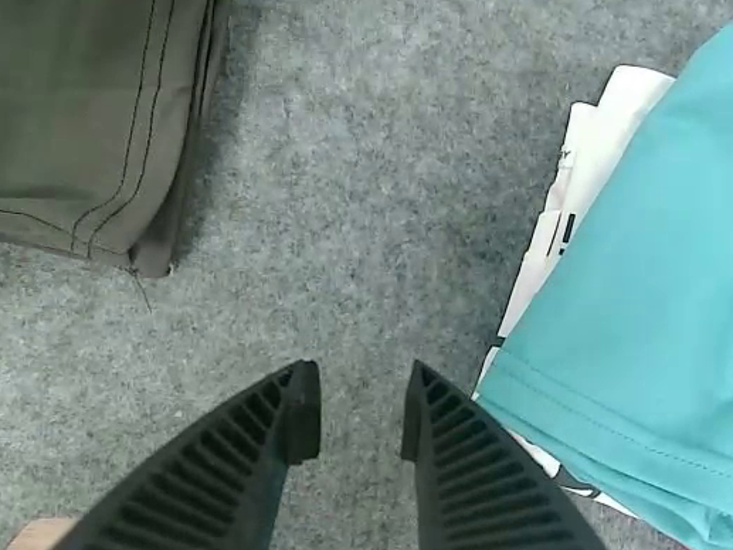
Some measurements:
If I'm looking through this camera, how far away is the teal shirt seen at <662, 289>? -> 230 millimetres
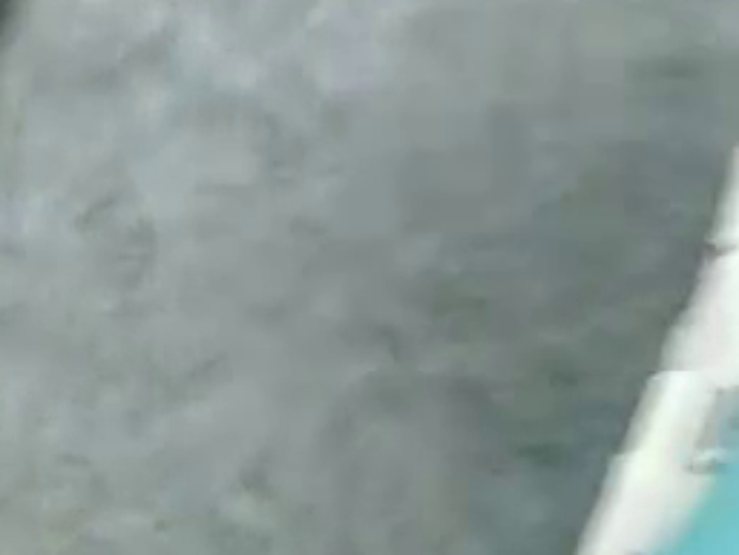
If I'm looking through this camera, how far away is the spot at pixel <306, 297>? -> 250 millimetres
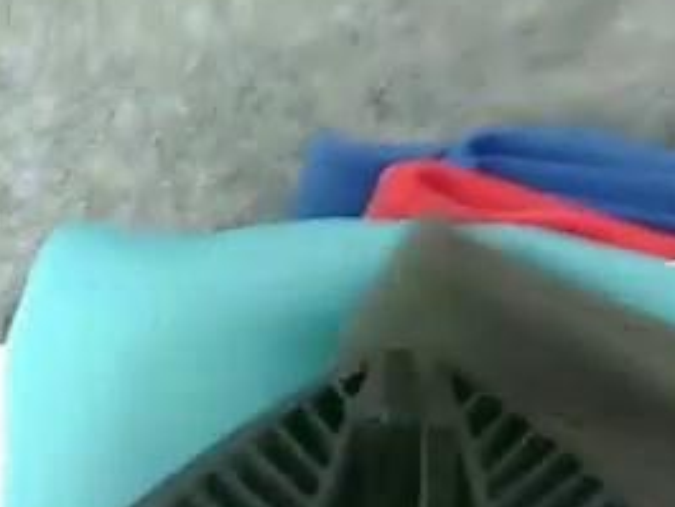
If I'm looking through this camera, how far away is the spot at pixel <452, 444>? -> 115 millimetres
